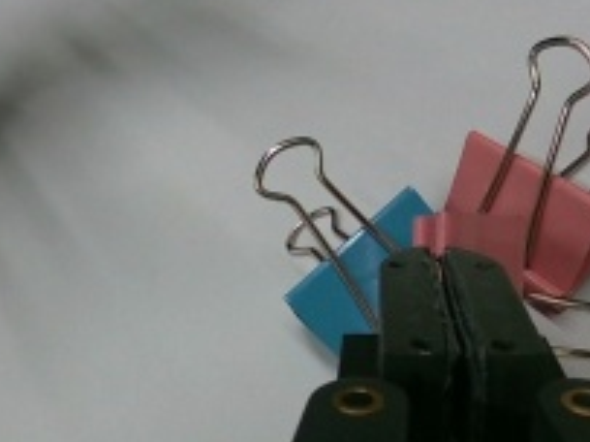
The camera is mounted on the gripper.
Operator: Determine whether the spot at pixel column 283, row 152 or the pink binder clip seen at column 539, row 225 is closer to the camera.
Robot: Checking the spot at pixel column 283, row 152 against the pink binder clip seen at column 539, row 225, the one with less depth is the pink binder clip seen at column 539, row 225.
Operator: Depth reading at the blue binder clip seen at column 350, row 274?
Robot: The distance from the camera to the blue binder clip seen at column 350, row 274 is 5.6 inches.
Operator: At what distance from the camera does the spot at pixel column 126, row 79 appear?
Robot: The camera is separated from the spot at pixel column 126, row 79 by 11.3 inches.
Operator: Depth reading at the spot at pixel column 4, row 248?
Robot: The distance between the lens and the spot at pixel column 4, row 248 is 9.8 inches.
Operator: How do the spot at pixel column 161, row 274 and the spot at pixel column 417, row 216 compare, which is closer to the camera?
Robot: Between the spot at pixel column 161, row 274 and the spot at pixel column 417, row 216, the lens is nearest to the spot at pixel column 417, row 216.
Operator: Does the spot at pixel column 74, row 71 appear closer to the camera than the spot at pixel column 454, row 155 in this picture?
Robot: no
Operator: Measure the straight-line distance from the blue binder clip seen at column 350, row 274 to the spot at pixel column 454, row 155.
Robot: The blue binder clip seen at column 350, row 274 and the spot at pixel column 454, row 155 sit about 2.4 inches from each other.
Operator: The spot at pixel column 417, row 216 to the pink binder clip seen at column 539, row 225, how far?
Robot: The pink binder clip seen at column 539, row 225 lies at a distance from the spot at pixel column 417, row 216 of about 1.2 inches.
